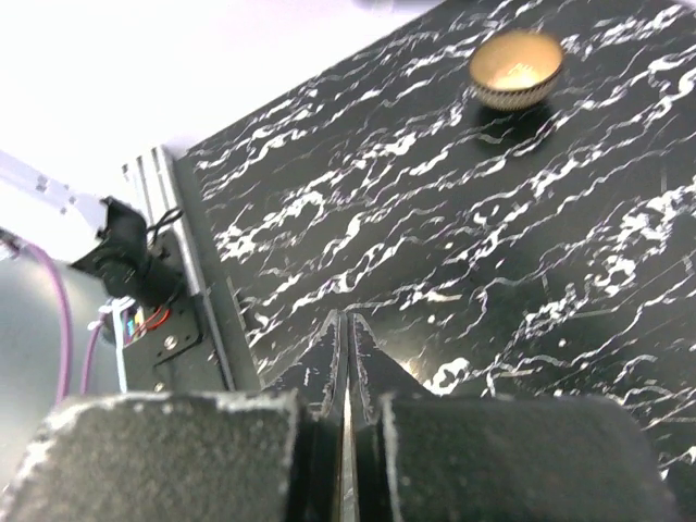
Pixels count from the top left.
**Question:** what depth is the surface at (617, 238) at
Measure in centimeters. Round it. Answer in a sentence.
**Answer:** The distance between the lens and the surface at (617, 238) is 43 centimeters.

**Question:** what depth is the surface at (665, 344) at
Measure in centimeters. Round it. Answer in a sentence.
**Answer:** The distance between the lens and the surface at (665, 344) is 38 centimeters.

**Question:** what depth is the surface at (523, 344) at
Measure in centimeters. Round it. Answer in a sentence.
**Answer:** The distance between the lens and the surface at (523, 344) is 41 centimeters.

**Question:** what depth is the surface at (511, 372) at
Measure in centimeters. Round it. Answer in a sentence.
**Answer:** The distance between the lens and the surface at (511, 372) is 40 centimeters.

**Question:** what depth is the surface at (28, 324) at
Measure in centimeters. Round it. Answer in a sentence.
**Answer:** The distance between the lens and the surface at (28, 324) is 63 centimeters.

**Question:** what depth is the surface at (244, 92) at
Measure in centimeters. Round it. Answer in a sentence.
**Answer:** The distance between the lens and the surface at (244, 92) is 73 centimeters.

